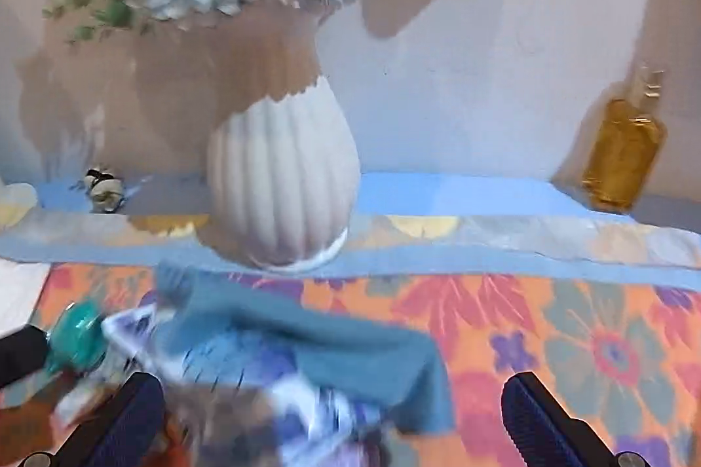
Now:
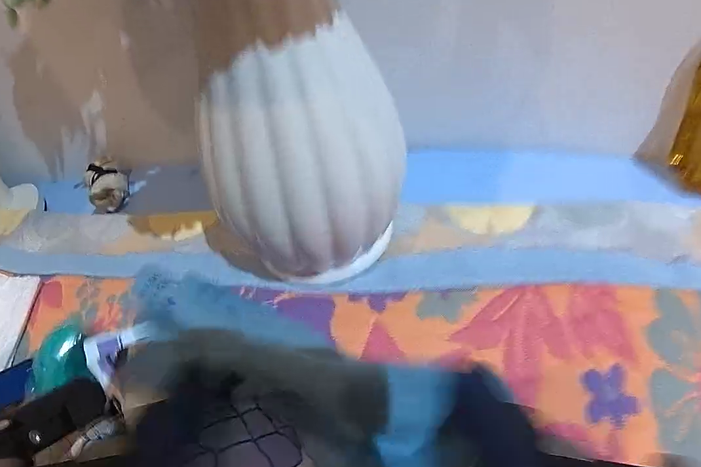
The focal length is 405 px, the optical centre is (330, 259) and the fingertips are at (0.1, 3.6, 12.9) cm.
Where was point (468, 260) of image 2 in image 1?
[404, 255]
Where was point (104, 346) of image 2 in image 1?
[122, 319]
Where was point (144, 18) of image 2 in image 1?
[154, 49]
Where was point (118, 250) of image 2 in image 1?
[119, 243]
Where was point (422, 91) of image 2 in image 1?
[376, 126]
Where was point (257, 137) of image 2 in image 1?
[260, 164]
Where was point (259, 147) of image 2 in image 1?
[261, 170]
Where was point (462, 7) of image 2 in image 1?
[413, 61]
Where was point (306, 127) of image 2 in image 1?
[295, 158]
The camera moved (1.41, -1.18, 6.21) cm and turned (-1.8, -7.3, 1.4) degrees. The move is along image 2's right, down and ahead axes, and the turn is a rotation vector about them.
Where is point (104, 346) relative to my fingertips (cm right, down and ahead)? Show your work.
Match in image 1: (122, 319)
Lens distortion: too large to triangulate
Depth: about 14.7 cm
Right of the camera: about -9.4 cm
Down from the camera: about 3.6 cm
Offset = (right, down, depth) - fingertips = (-9.4, 3.6, 14.7) - (0.1, 3.6, 12.9) = (-9.5, 0.0, 1.8) cm
Would closing now pinch that exact spot? no
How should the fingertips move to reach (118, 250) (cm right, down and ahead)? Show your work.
Match in image 1: (119, 243)
Lens distortion: large, but it mostly cancels out here
Without the rotation = (119, 243) rotated by (1.8, 7.3, -1.4) degrees = (180, 236)
Disparity in x = 180 - 118 = 62 px
Pixels from centre = 180 - 330 = -150 px
Depth = (focal length * move right - pixels from centre * move ahead) / disparity = (405 * 1.41 - (-150) * 6.21) / 62 = (571.05 - (-931.5)) / 62 = 1502.55 / 62 = 24.2 cm
Right of the camera: about -14.1 cm
Down from the camera: about -0.6 cm
Offset = (right, down, depth) - fingertips = (-14.1, -0.6, 24.2) - (0.1, 3.6, 12.9) = (-14.2, -4.2, 11.3) cm
Would closing now pinch that exact spot? no
